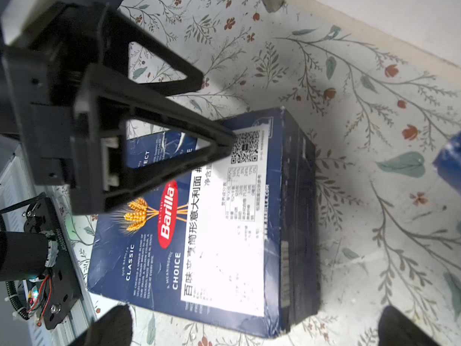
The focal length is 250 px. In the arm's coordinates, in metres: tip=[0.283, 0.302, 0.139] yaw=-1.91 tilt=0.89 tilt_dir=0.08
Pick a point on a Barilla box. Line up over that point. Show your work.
Barilla box: at (206, 251)
Spot straight below the gripper: (323, 290)
Gap right in the picture ≈ -0.063 m
Gap up in the picture ≈ 0.028 m
Picture right, in the arm's axes = (cos(yaw), sin(yaw)) = (cos(-1.91), sin(-1.91)) = (-0.333, -0.943)
Picture up, in the arm's axes = (-sin(yaw), cos(yaw)) = (0.943, -0.333)
Move = gap right × picture right + gap up × picture up = -0.063 × (-0.333, -0.943) + 0.028 × (0.943, -0.333) = (0.047, 0.050) m
New position = tip + move = (0.283, 0.302) + (0.047, 0.050) = (0.330, 0.352) m
Distance to move = √(0.047² + 0.050²) = 0.069 m
Lined up before the move (within 0.02 m)? 0.069 ≥ 0.02, so no
